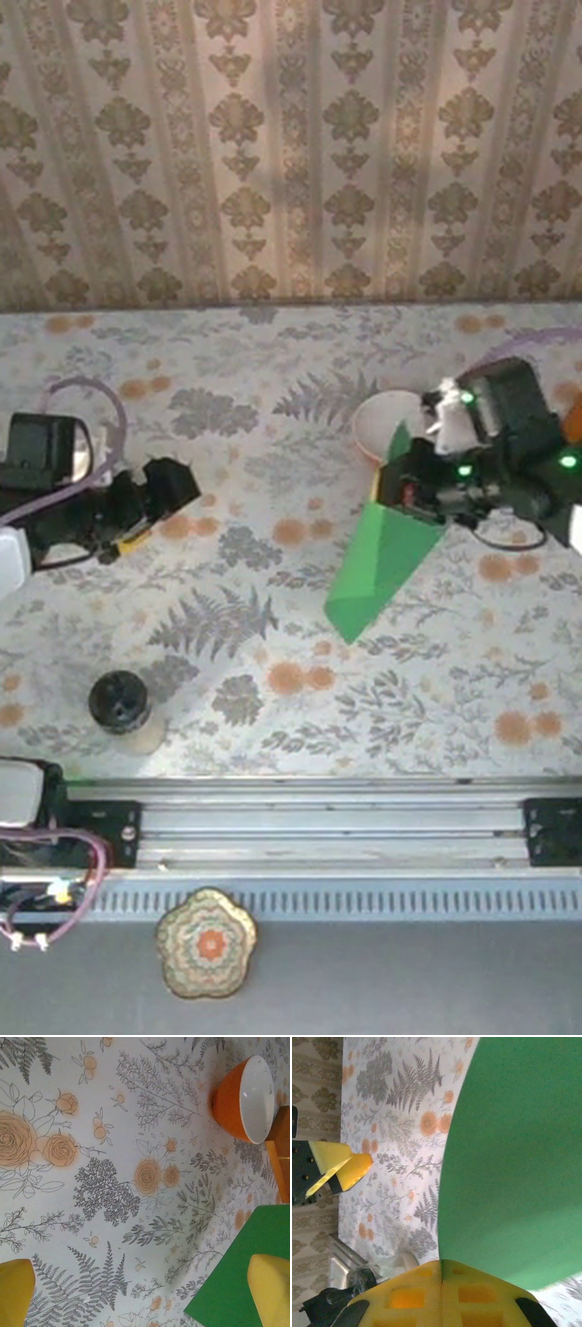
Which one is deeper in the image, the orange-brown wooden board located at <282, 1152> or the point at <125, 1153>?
The orange-brown wooden board located at <282, 1152>
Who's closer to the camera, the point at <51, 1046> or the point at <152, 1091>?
The point at <51, 1046>
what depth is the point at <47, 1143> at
Approximately 18.5cm
